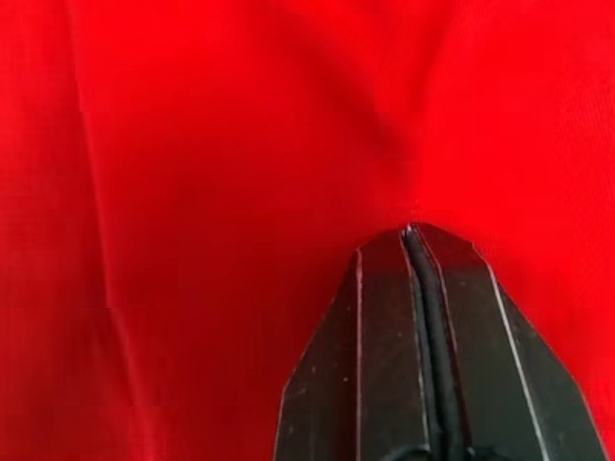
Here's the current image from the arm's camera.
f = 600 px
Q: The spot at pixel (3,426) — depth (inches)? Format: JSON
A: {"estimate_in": 3.7}
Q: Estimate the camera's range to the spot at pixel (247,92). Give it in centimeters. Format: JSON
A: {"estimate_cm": 9.5}
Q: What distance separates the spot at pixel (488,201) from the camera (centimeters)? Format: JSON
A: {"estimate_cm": 9.6}
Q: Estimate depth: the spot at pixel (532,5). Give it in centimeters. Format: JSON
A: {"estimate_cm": 9.4}
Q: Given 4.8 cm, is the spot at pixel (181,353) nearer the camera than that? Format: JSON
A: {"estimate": false}
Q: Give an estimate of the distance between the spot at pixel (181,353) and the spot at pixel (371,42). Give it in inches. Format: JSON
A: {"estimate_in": 2.2}
